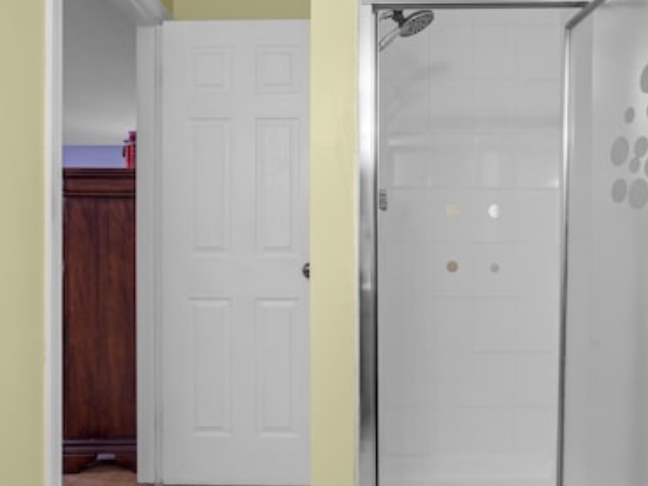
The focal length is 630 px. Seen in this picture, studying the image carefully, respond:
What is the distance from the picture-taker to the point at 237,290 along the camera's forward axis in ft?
9.19

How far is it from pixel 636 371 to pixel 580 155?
26.4 inches

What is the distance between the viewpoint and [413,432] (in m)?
2.88

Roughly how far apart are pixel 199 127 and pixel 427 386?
1553 millimetres

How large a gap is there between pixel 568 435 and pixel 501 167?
4.58 ft

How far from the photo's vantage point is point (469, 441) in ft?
9.33

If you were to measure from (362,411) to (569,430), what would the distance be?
645 mm

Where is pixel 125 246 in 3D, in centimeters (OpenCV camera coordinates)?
(-87, 2, 293)

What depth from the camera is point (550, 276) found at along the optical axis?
9.41ft

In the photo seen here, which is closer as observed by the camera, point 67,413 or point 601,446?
point 601,446

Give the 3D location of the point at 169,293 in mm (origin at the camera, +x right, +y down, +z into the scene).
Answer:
(-665, 225, 2837)

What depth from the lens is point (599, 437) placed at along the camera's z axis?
164 cm

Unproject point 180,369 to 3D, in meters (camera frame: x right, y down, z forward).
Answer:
(-0.62, 0.55, 2.81)

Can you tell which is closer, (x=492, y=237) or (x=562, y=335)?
(x=562, y=335)

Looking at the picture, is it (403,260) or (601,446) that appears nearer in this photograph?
(601,446)

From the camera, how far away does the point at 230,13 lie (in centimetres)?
311

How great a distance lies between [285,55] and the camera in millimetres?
2805

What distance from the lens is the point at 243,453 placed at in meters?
2.75

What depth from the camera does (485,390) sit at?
2.86 metres

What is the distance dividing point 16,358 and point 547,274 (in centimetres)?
216

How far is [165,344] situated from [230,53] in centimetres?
130
